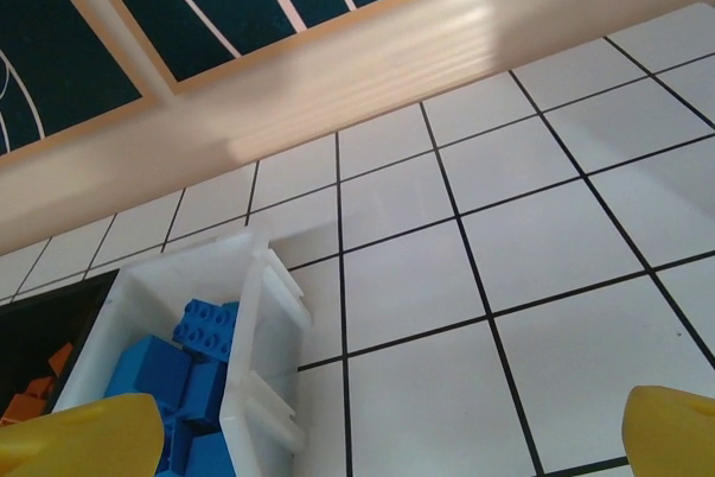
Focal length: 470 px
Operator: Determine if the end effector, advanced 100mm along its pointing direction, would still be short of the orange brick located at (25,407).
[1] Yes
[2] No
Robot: [1] Yes
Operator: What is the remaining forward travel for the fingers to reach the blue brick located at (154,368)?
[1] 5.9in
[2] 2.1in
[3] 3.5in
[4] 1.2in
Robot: [1] 5.9in
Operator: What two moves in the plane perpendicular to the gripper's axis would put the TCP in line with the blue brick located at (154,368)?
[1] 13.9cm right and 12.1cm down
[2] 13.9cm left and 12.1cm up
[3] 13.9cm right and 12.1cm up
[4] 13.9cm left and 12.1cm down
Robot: [4] 13.9cm left and 12.1cm down
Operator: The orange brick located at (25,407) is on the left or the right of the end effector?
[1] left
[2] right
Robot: [1] left
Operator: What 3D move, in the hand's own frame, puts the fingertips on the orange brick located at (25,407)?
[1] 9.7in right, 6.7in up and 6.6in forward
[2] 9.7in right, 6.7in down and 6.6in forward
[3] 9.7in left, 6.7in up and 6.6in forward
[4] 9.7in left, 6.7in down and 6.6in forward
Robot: [4] 9.7in left, 6.7in down and 6.6in forward
